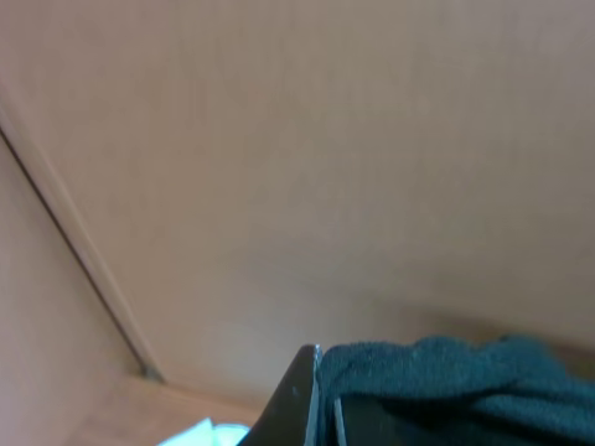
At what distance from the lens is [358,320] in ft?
1.472

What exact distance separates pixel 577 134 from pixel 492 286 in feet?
0.516

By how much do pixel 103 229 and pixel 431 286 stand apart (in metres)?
0.379

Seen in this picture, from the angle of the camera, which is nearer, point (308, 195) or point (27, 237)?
point (308, 195)

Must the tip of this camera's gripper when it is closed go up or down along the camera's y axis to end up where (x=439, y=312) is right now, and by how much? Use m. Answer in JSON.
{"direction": "down", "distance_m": 0.058}

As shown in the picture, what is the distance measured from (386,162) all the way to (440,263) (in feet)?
0.373

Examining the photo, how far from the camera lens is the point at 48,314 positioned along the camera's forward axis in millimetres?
587

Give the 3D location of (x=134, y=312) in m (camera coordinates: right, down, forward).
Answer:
(-0.235, 0.131, 0.603)

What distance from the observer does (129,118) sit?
37.0cm

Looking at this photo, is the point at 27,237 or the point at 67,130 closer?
the point at 67,130

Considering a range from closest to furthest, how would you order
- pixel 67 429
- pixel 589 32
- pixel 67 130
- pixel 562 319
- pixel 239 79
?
pixel 589 32
pixel 239 79
pixel 562 319
pixel 67 130
pixel 67 429

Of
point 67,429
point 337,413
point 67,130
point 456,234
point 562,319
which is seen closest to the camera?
point 337,413

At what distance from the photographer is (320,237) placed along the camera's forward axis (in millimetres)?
385

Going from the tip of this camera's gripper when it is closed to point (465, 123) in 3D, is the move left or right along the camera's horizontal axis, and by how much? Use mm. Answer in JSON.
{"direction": "right", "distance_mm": 111}

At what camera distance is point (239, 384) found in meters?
0.648

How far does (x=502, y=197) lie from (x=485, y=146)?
0.152 feet

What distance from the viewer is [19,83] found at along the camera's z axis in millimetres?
388

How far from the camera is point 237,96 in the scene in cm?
31.8

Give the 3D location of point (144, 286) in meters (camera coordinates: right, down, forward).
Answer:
(-0.200, 0.084, 0.545)

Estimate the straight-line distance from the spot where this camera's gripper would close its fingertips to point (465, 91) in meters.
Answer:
0.230

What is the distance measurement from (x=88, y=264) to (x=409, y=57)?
0.520m

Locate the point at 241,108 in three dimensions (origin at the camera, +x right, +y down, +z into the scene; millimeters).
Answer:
(-44, -91, 324)

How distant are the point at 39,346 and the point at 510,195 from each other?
623mm

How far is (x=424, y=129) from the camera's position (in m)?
0.285

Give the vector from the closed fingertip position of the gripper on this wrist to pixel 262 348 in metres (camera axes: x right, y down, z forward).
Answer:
(-0.054, 0.138, 0.459)

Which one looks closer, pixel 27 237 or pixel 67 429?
pixel 27 237

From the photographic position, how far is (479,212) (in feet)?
1.027
